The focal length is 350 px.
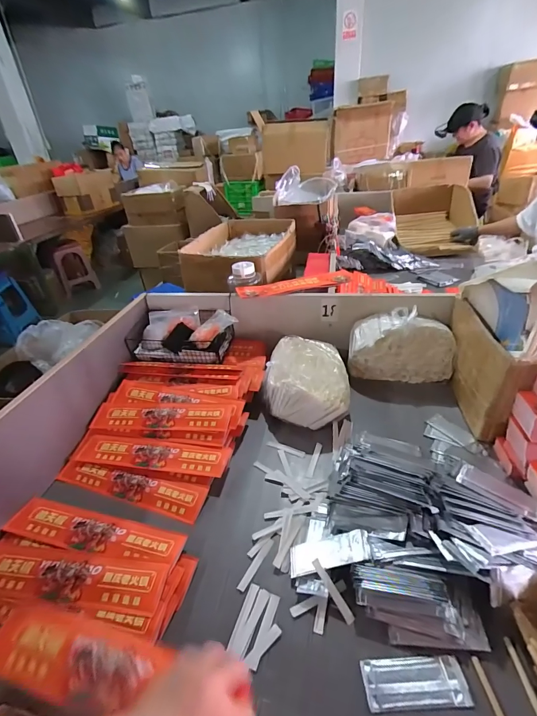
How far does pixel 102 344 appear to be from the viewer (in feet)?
2.912

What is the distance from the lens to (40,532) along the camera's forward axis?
2.013ft

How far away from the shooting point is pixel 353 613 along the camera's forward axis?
0.495 m

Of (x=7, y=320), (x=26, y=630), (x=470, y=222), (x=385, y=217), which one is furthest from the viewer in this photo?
(x=7, y=320)

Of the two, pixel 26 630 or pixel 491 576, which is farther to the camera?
pixel 491 576

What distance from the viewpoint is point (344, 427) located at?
0.799 meters

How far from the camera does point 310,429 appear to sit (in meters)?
0.794

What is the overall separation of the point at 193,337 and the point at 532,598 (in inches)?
31.88

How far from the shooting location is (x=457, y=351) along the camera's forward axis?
84.9 centimetres

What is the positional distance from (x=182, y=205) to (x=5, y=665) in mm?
2589

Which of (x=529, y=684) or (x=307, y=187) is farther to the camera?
(x=307, y=187)

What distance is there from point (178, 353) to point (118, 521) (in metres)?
0.436

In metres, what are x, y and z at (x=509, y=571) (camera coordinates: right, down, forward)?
(0.334, 0.296, 0.489)

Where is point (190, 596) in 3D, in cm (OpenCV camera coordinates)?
(-12.0, 36.8, 53.2)

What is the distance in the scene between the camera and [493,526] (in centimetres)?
52.2

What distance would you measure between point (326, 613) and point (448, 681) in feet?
0.521

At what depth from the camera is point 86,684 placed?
0.361m

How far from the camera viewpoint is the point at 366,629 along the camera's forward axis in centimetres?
48.1

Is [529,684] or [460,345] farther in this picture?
[460,345]

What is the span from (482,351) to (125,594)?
772 mm

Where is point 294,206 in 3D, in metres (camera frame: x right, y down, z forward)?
(0.118, -0.694, 1.596)

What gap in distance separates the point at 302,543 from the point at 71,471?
1.700ft

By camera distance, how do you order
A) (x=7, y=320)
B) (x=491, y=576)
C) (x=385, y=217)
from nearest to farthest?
1. (x=491, y=576)
2. (x=385, y=217)
3. (x=7, y=320)
